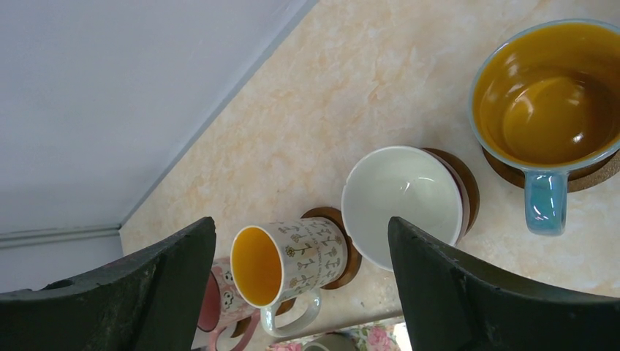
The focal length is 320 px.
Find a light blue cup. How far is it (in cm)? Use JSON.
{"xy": [573, 45], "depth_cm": 19.5}
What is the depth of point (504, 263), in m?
0.299
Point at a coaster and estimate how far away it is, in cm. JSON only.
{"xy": [326, 212], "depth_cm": 42.7}
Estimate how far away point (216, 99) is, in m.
0.608
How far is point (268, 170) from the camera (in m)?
0.513
